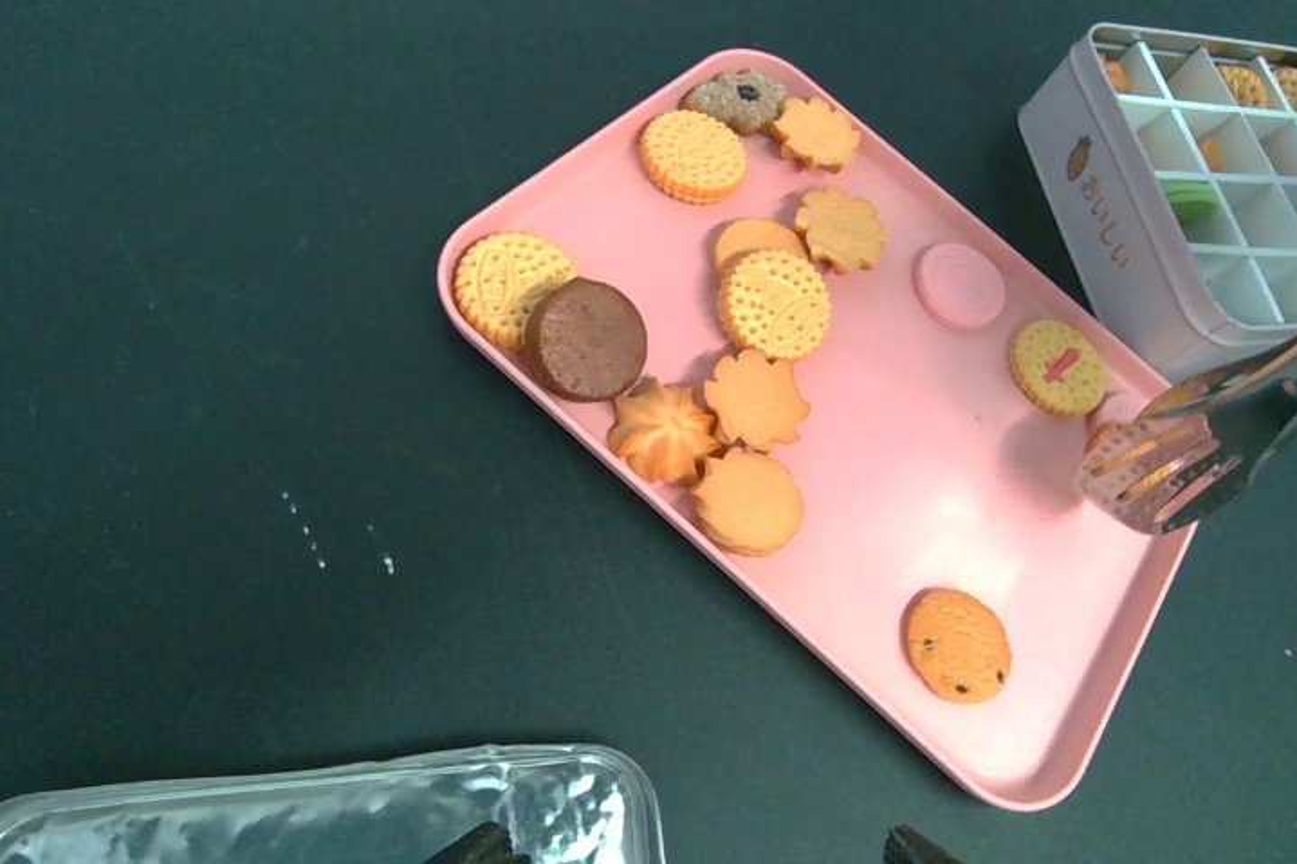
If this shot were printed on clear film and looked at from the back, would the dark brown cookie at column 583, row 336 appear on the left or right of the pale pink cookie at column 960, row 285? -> Right.
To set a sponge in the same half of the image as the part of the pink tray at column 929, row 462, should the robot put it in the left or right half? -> Right.
